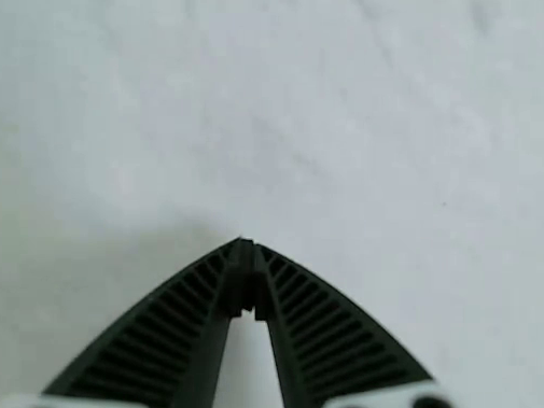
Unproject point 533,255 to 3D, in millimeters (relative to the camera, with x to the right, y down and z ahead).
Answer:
(72, 14, 135)

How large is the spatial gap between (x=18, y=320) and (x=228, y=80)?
92mm

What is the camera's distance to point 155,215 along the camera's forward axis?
143 mm

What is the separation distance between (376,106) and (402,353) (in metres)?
0.08

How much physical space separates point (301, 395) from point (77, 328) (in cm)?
8.5

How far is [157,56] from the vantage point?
14.8cm

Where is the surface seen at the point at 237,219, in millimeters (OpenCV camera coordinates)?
(-10, 4, 141)

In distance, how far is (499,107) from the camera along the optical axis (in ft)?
0.46

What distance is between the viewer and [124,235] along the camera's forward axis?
0.14 metres

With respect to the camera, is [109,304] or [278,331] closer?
[278,331]

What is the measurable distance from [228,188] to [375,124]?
47 millimetres

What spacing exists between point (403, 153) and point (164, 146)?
7.0 cm

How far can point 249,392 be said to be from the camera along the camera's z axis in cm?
13.6

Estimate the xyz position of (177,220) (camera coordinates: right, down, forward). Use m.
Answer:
(-0.028, 0.005, 0.142)

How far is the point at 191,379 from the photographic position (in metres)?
0.09

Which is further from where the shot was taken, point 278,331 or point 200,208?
point 200,208

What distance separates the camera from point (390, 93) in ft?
0.47

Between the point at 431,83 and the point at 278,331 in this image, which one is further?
the point at 431,83

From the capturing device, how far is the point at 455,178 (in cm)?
13.9

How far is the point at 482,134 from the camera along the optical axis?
140mm

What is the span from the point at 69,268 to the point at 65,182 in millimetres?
25
